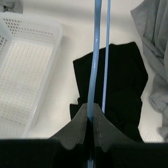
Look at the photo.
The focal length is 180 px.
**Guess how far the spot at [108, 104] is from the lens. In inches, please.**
18.8 inches.

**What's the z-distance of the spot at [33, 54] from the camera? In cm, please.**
60.3 centimetres.

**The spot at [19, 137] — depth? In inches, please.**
18.6 inches.

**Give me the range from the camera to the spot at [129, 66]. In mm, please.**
512 millimetres.

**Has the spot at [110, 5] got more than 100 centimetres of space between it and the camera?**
Nope.

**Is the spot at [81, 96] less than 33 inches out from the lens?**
Yep.

